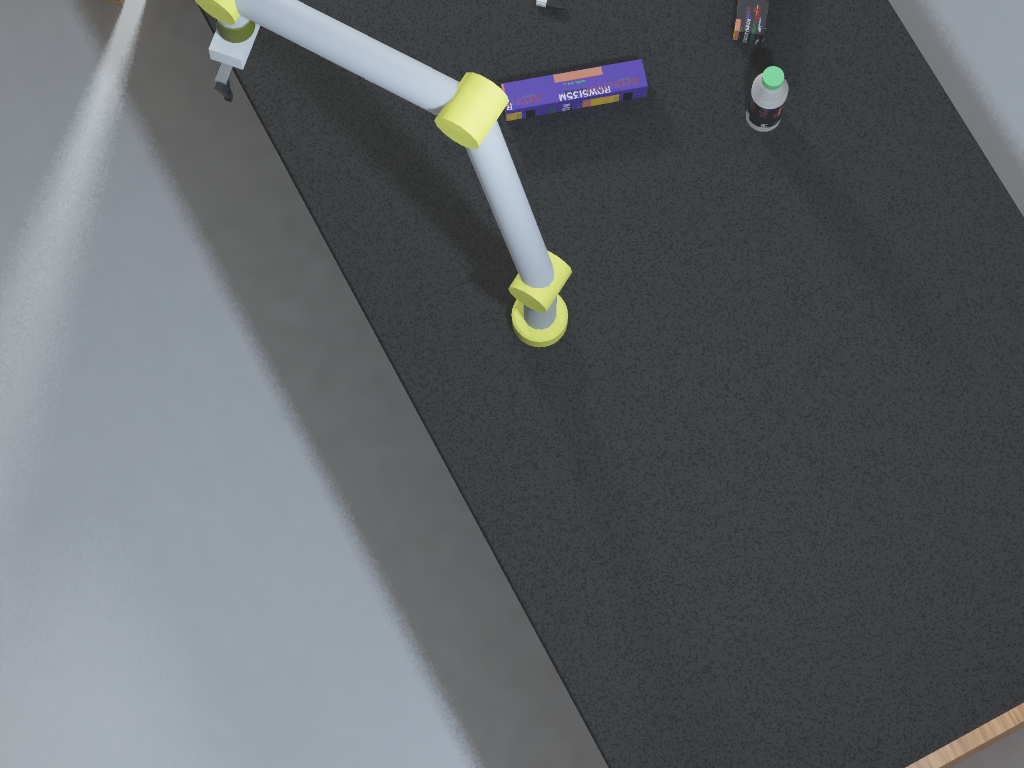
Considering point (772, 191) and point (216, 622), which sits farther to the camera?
point (216, 622)

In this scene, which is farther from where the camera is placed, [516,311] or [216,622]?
[216,622]

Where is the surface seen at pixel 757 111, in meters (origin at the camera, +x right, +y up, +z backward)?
(0.348, 0.387, -3.313)

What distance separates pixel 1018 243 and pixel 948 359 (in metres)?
0.20

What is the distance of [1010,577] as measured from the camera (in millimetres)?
3200

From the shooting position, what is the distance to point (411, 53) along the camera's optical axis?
3411mm

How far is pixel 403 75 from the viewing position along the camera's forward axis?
2.67 metres

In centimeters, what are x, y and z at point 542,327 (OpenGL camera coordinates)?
(4.2, 7.9, -325.2)

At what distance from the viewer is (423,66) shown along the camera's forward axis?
8.792 feet

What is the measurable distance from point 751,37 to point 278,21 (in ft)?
2.98

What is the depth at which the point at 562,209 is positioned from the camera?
10.977 feet

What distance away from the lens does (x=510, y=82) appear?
3.35 metres

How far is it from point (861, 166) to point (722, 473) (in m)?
0.50

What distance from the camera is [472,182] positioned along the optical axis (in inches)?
132.19

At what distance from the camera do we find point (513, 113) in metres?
3.36

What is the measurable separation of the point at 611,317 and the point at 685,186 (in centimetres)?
22.4
